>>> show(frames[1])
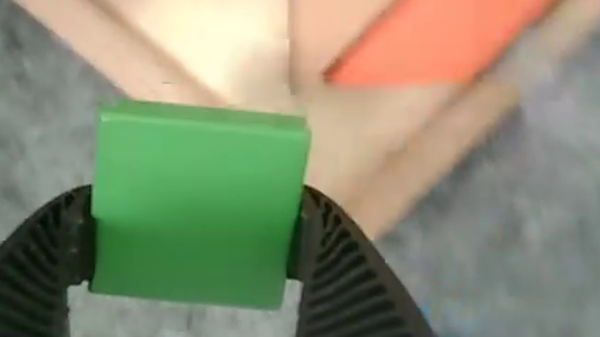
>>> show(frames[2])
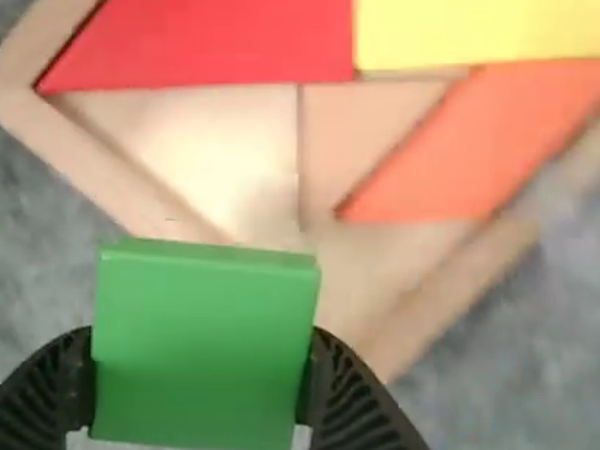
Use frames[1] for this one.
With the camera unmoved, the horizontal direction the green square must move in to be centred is right.
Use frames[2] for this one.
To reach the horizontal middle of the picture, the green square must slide right.
